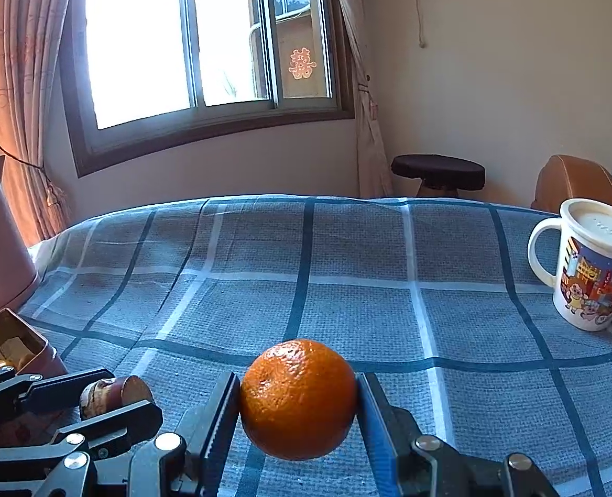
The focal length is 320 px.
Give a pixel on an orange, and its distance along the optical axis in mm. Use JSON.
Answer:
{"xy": [297, 398], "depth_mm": 94}

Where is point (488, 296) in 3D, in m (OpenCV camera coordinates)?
(0.173, 0.039, 0.267)

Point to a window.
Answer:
(208, 36)

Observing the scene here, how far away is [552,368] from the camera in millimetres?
177

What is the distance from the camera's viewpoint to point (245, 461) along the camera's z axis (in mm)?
143

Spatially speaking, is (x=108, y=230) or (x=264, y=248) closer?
(x=264, y=248)

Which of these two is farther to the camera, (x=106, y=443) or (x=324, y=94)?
(x=324, y=94)

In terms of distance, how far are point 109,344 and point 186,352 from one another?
84mm

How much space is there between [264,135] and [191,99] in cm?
44.5

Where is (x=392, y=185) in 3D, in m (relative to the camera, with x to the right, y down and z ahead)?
(0.651, -0.489, 2.366)

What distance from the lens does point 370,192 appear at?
2.351 metres

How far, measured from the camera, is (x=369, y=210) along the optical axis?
33.9 centimetres

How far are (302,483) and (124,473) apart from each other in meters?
0.106

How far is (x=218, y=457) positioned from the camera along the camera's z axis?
0.073m

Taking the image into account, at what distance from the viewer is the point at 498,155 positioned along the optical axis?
1.906m

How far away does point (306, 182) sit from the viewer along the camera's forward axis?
6.414 ft

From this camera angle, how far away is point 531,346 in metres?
0.202

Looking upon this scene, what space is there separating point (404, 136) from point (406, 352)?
94.39 inches

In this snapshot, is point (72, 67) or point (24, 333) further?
point (72, 67)
